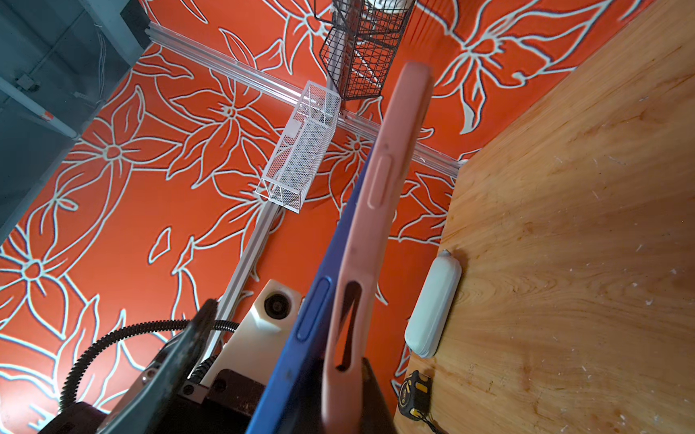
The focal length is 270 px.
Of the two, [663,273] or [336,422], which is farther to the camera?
[663,273]

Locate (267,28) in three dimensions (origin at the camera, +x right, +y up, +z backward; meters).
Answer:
(-0.185, 0.403, -0.620)

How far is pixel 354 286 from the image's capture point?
7.0cm

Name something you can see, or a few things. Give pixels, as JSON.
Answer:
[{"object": "pink phone case", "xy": [383, 172]}]

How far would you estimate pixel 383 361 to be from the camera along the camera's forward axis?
64.5 centimetres

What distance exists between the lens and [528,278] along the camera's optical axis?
351mm

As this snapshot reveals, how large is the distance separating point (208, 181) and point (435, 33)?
0.598 m

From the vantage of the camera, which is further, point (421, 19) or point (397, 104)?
point (421, 19)

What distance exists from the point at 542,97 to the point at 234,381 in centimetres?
63.2

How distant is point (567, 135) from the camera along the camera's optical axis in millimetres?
383

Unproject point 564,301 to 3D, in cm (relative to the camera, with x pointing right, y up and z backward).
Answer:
(23.1, -8.4, -29.1)

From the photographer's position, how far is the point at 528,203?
41.0 centimetres

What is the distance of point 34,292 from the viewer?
0.574m

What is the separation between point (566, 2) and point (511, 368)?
1.538ft

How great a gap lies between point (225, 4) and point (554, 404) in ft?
2.774

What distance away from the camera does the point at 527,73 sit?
491mm

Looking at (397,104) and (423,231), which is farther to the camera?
(423,231)

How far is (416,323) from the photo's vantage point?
518mm
